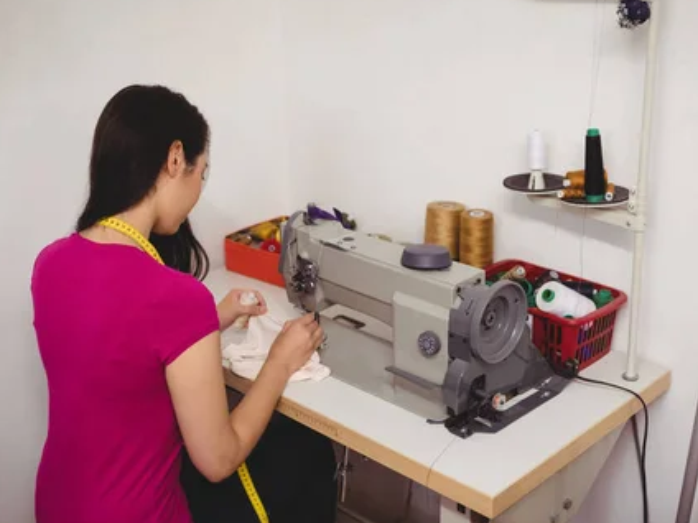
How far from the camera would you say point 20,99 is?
1962mm

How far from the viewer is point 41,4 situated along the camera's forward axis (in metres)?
1.95

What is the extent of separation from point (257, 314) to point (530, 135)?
2.30 ft

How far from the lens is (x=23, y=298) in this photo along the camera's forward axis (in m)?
2.08

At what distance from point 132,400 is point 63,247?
0.95ft

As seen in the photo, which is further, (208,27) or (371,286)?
(208,27)

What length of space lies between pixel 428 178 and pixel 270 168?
55 centimetres

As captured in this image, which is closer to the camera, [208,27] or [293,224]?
[293,224]

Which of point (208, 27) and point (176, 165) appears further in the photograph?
point (208, 27)

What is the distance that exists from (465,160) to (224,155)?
2.27 ft

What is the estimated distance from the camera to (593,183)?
1.65 meters

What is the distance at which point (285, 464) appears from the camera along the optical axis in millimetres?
1824

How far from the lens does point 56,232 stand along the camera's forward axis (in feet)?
6.93

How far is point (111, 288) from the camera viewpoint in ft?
4.65

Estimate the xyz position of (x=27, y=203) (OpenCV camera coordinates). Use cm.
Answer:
(-74, -14, 204)

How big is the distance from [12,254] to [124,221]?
67 cm

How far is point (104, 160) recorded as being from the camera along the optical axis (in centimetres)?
149

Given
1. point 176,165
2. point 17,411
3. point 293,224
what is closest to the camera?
point 176,165

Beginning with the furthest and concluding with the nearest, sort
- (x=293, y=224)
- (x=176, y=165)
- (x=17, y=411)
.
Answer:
(x=17, y=411), (x=293, y=224), (x=176, y=165)

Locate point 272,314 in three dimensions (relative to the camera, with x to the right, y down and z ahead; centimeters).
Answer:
(-18, 12, 203)

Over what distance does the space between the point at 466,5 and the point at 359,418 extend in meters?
0.95

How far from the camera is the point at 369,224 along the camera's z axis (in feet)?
7.71

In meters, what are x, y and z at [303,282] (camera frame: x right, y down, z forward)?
(-0.09, 0.04, 1.80)
